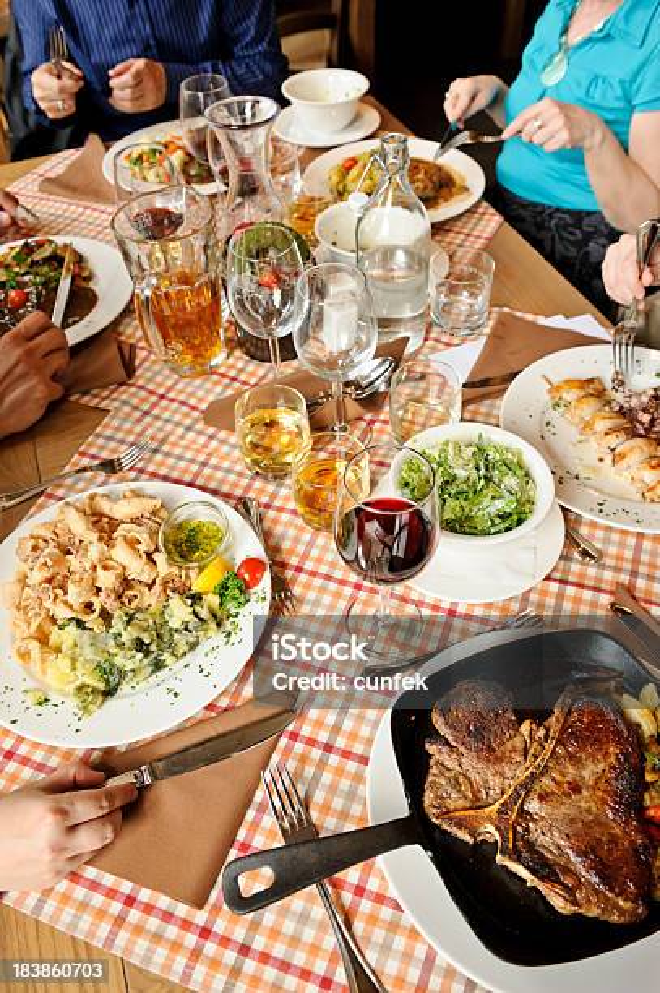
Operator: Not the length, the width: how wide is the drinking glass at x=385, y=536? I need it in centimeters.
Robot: 8.1
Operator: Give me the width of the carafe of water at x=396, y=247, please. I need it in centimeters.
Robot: 8.1
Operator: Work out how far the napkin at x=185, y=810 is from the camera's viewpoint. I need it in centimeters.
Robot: 93.5
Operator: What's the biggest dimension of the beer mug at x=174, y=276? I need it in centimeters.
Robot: 19.6
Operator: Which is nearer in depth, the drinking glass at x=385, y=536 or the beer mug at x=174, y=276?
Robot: drinking glass
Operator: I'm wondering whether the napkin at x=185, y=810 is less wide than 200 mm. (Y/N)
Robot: Y
